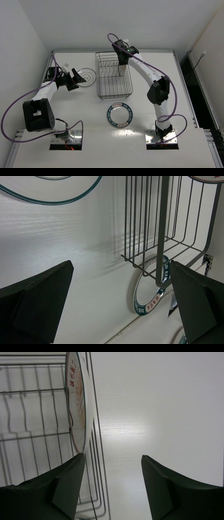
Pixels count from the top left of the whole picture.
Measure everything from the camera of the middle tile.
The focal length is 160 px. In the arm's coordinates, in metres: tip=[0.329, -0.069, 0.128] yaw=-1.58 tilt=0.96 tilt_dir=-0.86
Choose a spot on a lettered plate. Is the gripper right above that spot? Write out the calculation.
Lettered plate: at (149, 295)
Going straight down, the gripper lands at: (57, 239)
Error right in the picture ≈ 0.247 m
Error up in the picture ≈ -0.223 m
Picture right, in the arm's axes = (cos(yaw), sin(yaw)) = (cos(-1.58), sin(-1.58)) = (-0.009, -1.000)
Picture up, in the arm's axes = (-sin(yaw), cos(yaw)) = (1.000, -0.009)
Move = error right × picture right + error up × picture up = 0.247 × (-0.009, -1.000) + (-0.223) × (1.000, -0.009) = (-0.225, -0.245) m
Target = tip + move = (0.329, -0.069) + (-0.225, -0.245) = (0.104, -0.314) m
Distance to move = √((-0.225)² + (-0.245)²) = 0.333 m
Lined up (within 0.02 m)? 0.333 ≥ 0.02, so no
